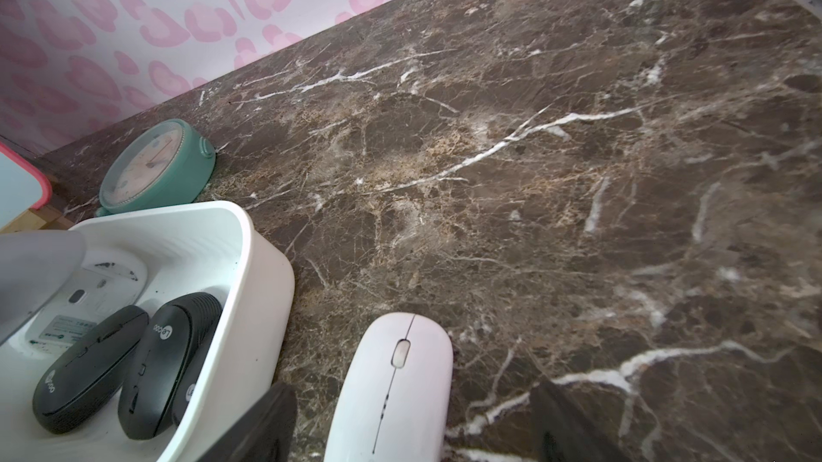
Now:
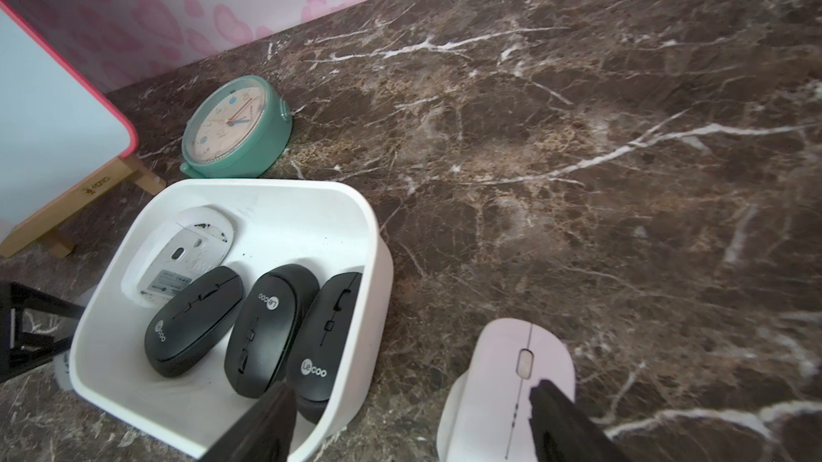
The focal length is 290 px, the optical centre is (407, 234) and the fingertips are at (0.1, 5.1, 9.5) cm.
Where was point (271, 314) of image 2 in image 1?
[164, 344]
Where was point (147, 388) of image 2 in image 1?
[33, 449]
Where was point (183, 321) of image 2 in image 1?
[76, 367]
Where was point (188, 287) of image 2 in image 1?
[90, 332]
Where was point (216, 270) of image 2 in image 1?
[123, 310]
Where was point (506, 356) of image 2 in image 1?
[383, 349]
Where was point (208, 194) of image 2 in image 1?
[107, 230]
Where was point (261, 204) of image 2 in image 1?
[164, 235]
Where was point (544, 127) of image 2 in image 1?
[435, 135]
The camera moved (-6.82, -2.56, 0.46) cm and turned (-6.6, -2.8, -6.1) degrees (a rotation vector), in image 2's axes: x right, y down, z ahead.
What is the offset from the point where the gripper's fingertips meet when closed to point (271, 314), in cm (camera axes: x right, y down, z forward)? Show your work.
In image 1: (164, 344)
Lens distortion: small
With the camera's turn undone = (164, 344) rotated by (6.6, 2.8, 6.1) degrees = (186, 280)
Parallax in x = 186 - 271 = -85 px
Pixels from centre = 186 - 407 = -221 px
Depth = (focal length * move right - pixels from centre * move ahead) / parallax = (290 * (-6.82) - (-221) * 0.46) / (-85) = (-1977.8 - (-101.66)) / (-85) = -1876.14 / (-85) = 22.1 cm
Right of the camera: about -10.4 cm
Down from the camera: about 5.7 cm
Offset = (right, down, depth) - fingertips = (-10.4, 5.7, 22.1) - (0.1, 5.1, 9.5) = (-10.5, 0.6, 12.6) cm
Between the fingers? no
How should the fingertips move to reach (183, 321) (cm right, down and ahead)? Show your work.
In image 1: (76, 367)
Lens distortion: small
With the camera's turn undone = (76, 367) rotated by (6.6, 2.8, 6.1) degrees = (109, 291)
Parallax in x = 109 - 183 = -74 px
Pixels from centre = 109 - 407 = -298 px
Depth = (focal length * move right - pixels from centre * move ahead) / parallax = (290 * (-6.82) - (-298) * 0.46) / (-74) = (-1977.8 - (-137.08)) / (-74) = -1840.72 / (-74) = 24.9 cm
Right of the camera: about -19.3 cm
Down from the camera: about 7.0 cm
Offset = (right, down, depth) - fingertips = (-19.3, 7.0, 24.9) - (0.1, 5.1, 9.5) = (-19.4, 1.9, 15.4) cm
Between the fingers? no
